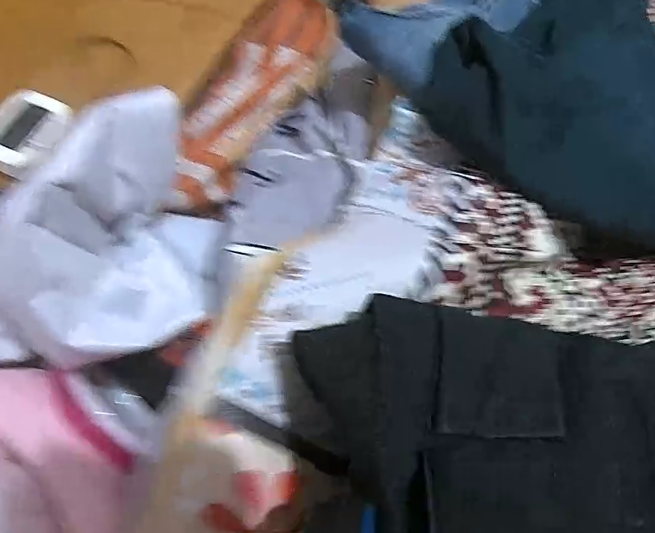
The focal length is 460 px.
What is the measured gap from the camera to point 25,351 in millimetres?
215

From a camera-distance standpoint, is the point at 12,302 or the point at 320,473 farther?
the point at 12,302

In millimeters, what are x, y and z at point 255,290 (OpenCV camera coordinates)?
(-25, 8, 158)

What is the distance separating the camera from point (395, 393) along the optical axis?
0.117 meters

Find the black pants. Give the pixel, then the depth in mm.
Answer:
(622, 448), 114 mm

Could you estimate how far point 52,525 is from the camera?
17.0 cm

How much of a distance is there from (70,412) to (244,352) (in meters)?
0.118

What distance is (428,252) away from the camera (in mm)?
180

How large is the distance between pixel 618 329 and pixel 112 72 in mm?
310

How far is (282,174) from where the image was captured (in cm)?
26.6

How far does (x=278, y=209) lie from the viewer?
0.819 ft

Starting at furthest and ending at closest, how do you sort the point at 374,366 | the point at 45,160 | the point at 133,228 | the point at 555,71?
1. the point at 555,71
2. the point at 133,228
3. the point at 45,160
4. the point at 374,366

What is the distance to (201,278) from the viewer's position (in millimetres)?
237

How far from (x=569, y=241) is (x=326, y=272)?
0.155 m

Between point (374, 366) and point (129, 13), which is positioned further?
point (129, 13)

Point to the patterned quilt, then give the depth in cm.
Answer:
(517, 252), 21.5 cm

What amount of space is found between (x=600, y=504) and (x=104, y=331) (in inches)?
8.00

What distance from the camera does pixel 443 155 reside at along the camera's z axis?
9.22 inches

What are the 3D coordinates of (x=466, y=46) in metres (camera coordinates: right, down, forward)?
(0.071, -0.126, 0.230)
